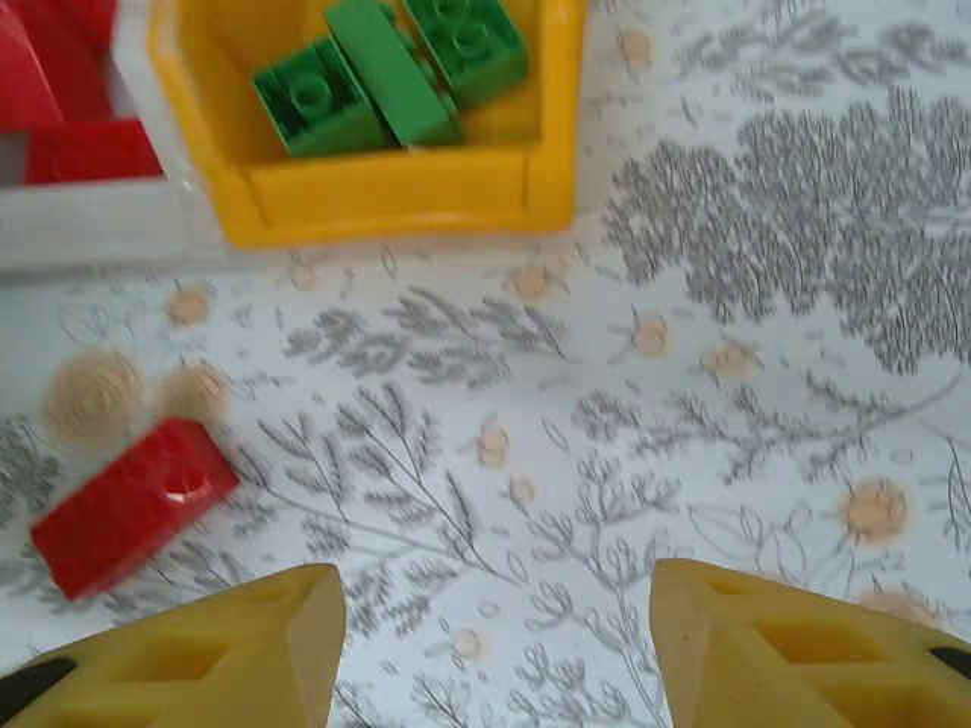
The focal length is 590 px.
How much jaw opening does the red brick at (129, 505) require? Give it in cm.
3.4 centimeters.

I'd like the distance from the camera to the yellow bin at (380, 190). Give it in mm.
193 millimeters.

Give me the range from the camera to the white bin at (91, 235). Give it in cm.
20.4 centimeters.

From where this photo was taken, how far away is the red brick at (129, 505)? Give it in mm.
203 millimeters.

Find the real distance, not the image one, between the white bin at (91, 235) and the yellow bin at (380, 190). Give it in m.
0.104 meters.

